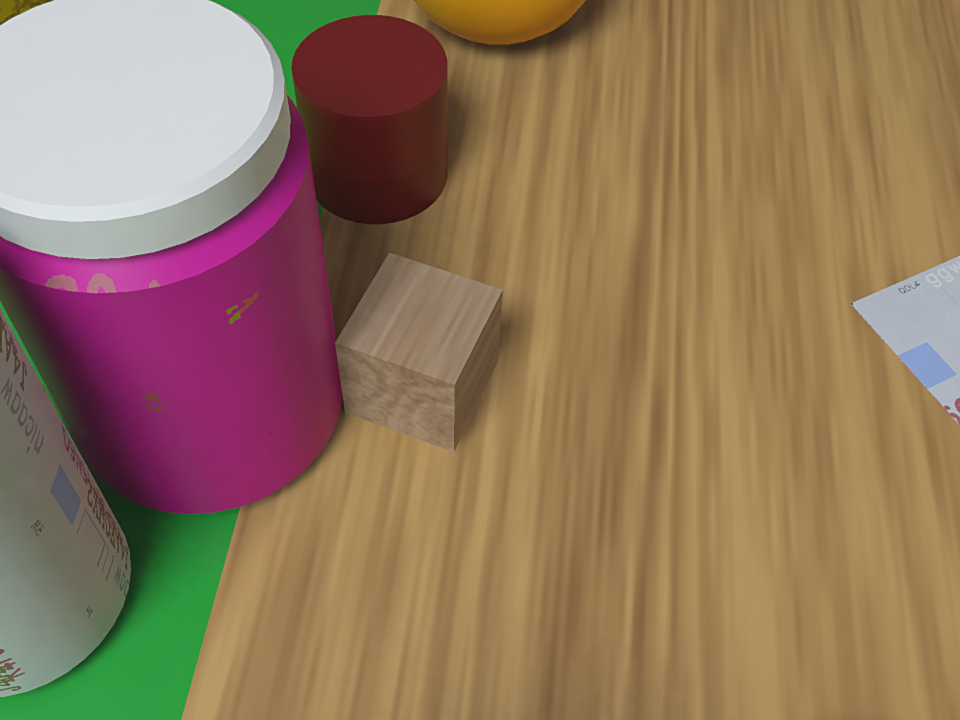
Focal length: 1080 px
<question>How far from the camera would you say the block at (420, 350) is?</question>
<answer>29.7 cm</answer>
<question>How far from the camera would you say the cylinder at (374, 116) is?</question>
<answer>33.3 cm</answer>
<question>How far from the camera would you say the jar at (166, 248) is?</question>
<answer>22.1 cm</answer>
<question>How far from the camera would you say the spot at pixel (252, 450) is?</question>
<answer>28.3 cm</answer>
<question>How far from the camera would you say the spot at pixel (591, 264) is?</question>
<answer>36.4 cm</answer>
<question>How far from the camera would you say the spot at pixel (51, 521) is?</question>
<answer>23.6 cm</answer>
